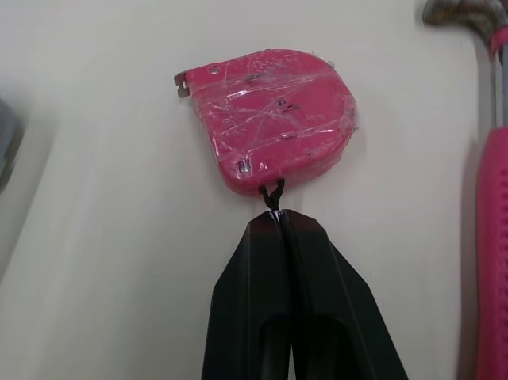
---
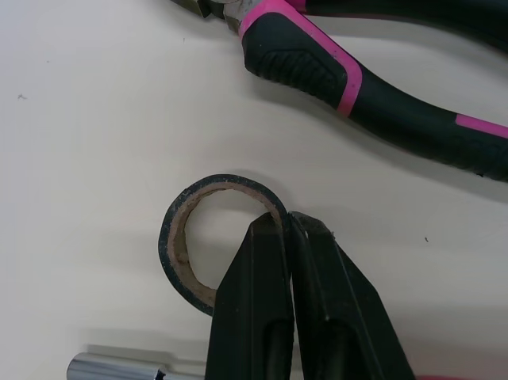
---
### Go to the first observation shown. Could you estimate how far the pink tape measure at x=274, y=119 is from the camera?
about 11 cm

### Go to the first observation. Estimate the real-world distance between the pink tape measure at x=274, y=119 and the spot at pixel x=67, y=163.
about 9 cm

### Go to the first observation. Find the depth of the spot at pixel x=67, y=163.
about 13 cm

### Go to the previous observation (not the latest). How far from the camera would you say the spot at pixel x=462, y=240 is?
about 11 cm

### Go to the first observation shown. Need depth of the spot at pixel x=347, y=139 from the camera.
about 11 cm

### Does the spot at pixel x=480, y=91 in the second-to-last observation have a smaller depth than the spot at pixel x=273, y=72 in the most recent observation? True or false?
false

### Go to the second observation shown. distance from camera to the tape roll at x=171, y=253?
about 9 cm

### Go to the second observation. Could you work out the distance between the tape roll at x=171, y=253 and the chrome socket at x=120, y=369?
about 5 cm

